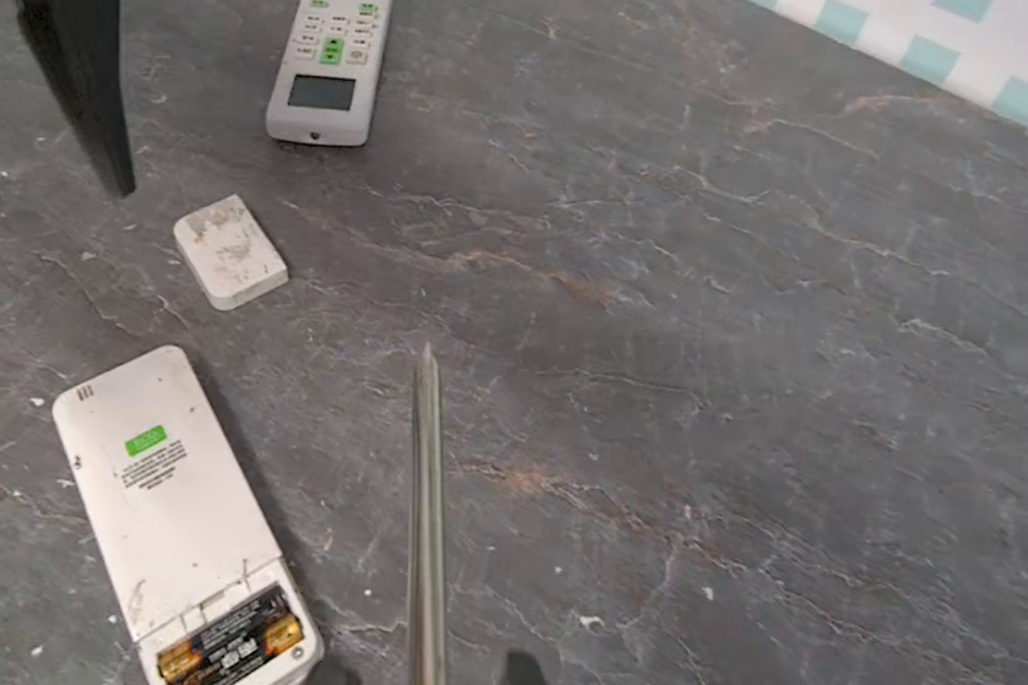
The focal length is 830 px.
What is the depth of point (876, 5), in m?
0.549
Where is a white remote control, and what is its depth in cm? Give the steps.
Position in the image: (320, 107)
Endpoints: (286, 49), (379, 66)
Size in the image = √((379 − 286)² + (66 − 49)²) = 95 px
True size ≈ 5.5 cm
Depth = focal length × true size ÷ size in the image = 830 × 5.5 ÷ 95 = 48.1 cm
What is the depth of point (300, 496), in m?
0.329
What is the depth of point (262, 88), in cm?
48.4
